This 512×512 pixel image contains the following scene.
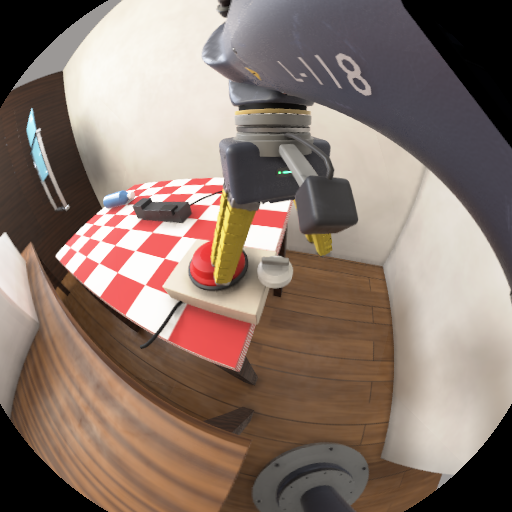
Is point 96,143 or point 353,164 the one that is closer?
point 353,164

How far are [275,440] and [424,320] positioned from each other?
0.887 metres

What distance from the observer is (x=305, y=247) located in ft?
4.197

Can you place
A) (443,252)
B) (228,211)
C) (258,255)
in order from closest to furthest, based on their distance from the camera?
(228,211) → (258,255) → (443,252)

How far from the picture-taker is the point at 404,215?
32.56 inches

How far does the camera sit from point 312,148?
0.245 feet

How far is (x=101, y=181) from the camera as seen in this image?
1381 millimetres

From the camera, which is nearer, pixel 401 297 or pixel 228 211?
pixel 228 211

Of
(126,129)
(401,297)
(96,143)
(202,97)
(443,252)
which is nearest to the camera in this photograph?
(443,252)

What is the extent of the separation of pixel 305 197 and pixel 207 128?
3.598ft

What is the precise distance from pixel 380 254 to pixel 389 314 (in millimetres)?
446

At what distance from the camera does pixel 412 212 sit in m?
0.768

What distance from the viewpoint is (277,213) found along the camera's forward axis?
0.444 meters

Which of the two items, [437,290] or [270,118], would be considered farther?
[437,290]

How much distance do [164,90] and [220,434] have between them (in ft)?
4.817

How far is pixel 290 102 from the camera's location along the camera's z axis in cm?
8.7

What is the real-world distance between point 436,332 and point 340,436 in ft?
2.103

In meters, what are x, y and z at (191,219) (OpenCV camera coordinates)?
(-0.175, -0.099, 0.455)

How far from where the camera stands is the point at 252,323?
244 millimetres

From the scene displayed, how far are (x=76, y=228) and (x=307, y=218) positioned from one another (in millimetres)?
2651

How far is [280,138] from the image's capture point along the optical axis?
4.14 inches

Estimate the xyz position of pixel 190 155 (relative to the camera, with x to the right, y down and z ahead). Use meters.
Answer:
(-0.433, -0.665, 0.995)

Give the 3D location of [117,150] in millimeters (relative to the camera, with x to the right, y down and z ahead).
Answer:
(-1241, -945, 1053)
